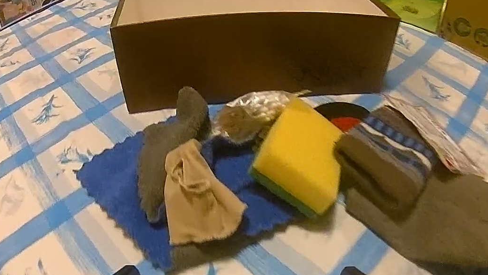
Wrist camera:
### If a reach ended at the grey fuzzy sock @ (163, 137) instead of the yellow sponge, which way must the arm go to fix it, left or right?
Right.

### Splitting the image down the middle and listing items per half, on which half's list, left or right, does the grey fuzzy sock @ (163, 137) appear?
Left.

